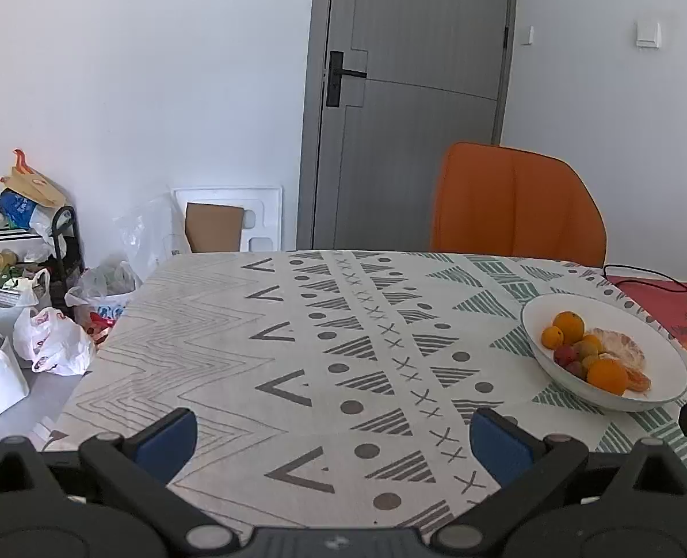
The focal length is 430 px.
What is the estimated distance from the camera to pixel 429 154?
179.2 centimetres

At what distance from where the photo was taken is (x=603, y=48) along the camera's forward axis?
1078 mm

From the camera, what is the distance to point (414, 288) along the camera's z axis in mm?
526

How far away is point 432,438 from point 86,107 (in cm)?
180.8

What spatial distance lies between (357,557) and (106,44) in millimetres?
1895

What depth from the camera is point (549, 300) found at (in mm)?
458

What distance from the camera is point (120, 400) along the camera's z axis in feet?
0.984

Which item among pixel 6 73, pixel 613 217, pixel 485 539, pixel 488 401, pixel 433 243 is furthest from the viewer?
pixel 6 73

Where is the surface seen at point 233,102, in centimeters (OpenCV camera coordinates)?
(-43.1, -71.1, 156.7)

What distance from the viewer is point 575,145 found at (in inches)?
51.50

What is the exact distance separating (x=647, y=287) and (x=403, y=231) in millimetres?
1313

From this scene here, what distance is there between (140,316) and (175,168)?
1394 mm

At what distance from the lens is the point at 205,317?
431 mm

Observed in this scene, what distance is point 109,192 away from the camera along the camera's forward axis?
5.274 ft

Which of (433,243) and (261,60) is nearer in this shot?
(433,243)

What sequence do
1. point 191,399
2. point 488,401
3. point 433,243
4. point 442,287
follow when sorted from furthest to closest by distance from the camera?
point 433,243 → point 442,287 → point 488,401 → point 191,399

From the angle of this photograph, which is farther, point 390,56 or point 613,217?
point 390,56

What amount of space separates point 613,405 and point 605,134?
1192 millimetres

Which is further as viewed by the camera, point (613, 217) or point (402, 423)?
point (613, 217)

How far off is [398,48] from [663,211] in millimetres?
1188

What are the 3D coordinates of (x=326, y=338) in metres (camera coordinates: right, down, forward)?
(-0.016, 0.057, 0.406)

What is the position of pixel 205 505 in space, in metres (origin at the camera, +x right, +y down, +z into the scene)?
(-0.085, 0.138, 0.226)

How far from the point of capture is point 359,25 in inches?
59.55
